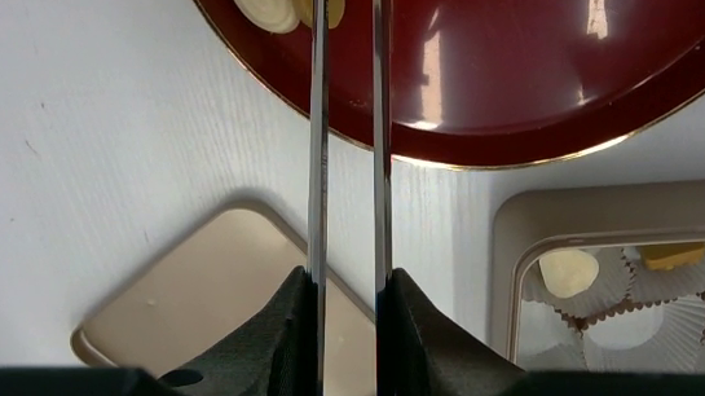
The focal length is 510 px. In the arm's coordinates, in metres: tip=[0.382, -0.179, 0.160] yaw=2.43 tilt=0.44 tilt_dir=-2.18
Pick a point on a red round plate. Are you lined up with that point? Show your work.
Red round plate: pixel (556, 26)
Where the gripper would land: (363, 153)
Error right in the image ≈ 0.092 m
Error up in the image ≈ 0.060 m
Image right, in the arm's axes = (cos(yaw), sin(yaw)) = (cos(2.43), sin(2.43)) = (-0.757, 0.653)
Image up, in the arm's axes = (-sin(yaw), cos(yaw)) = (-0.653, -0.757)
Move = error right · image right + error up · image up = 0.092 · (-0.757, 0.653) + 0.060 · (-0.653, -0.757) = (-0.109, 0.015) m
New position = tip + move = (0.382, -0.179) + (-0.109, 0.015) = (0.273, -0.164) m
Distance to move = √((-0.109)² + 0.015²) = 0.110 m
Lined up (within 0.02 m)? 0.110 ≥ 0.02, so no
